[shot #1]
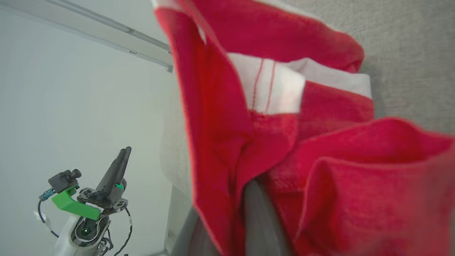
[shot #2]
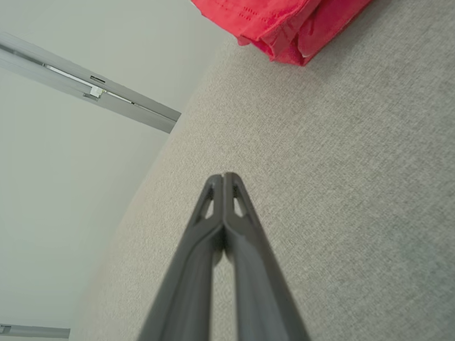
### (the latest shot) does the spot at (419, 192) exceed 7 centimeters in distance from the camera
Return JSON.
{"result": true}

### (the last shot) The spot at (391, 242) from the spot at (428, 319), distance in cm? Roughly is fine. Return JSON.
{"result_cm": 3}

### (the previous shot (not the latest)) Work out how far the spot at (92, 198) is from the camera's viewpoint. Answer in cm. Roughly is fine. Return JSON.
{"result_cm": 32}

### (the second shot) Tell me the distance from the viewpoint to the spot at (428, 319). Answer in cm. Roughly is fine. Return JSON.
{"result_cm": 11}

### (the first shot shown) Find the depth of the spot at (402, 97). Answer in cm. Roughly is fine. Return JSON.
{"result_cm": 11}

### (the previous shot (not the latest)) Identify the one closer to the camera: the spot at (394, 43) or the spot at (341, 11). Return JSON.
{"result": "spot at (394, 43)"}

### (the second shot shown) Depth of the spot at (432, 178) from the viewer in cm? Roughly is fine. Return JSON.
{"result_cm": 11}

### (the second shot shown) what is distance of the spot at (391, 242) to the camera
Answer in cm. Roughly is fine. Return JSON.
{"result_cm": 12}

